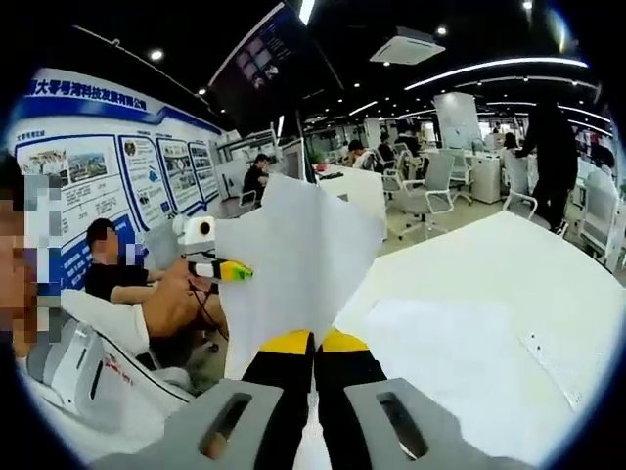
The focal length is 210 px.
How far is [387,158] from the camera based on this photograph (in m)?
3.82

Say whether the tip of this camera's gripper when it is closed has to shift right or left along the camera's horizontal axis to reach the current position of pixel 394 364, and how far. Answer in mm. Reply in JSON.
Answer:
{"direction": "right", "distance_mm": 128}

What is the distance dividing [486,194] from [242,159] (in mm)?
4737

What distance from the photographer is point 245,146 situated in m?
4.22

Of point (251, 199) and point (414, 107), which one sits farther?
point (414, 107)

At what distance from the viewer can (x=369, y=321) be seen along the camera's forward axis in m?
0.39

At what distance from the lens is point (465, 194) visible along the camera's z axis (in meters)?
2.67

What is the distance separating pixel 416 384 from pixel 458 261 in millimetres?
379

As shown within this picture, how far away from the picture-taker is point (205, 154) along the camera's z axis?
3486 mm

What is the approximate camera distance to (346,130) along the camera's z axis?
15.810ft

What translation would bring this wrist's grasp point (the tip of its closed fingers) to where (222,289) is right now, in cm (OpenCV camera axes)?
(-17.0, 3.5, 20.0)

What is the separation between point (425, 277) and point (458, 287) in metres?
0.09

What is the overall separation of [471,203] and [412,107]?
12.626 feet

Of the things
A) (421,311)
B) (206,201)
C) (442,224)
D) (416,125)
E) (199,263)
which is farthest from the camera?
(416,125)

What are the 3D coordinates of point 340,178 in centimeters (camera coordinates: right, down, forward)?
(26.7, -57.0, 193.3)

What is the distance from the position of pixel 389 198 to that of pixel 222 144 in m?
3.78

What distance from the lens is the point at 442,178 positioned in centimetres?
173.3

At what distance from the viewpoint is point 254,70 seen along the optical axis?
1.695ft

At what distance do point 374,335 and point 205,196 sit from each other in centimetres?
363.6

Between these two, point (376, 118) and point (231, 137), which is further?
point (376, 118)

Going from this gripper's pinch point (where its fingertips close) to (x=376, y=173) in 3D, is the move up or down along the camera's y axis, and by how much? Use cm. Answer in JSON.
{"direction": "up", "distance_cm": 68.9}

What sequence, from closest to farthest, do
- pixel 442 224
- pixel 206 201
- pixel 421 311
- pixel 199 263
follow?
pixel 199 263 < pixel 421 311 < pixel 442 224 < pixel 206 201

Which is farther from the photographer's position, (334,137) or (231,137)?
(334,137)

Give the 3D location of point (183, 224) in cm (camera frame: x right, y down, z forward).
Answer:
(-23.0, -2.2, 31.3)

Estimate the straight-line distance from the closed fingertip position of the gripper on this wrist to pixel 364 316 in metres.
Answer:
0.32

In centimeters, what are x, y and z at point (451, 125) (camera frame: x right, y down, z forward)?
(355.6, -287.4, 384.0)

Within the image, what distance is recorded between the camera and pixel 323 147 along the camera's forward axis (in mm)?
4958
